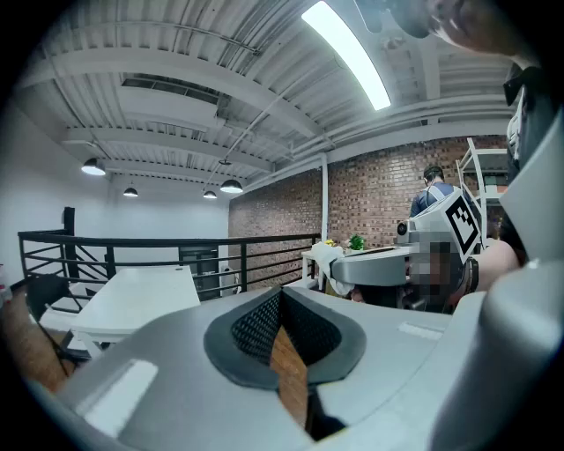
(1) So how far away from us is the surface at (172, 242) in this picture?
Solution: Depth: 108 cm.
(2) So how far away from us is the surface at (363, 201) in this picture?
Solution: Depth: 204 cm.
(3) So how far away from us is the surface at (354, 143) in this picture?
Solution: Depth: 208 cm.
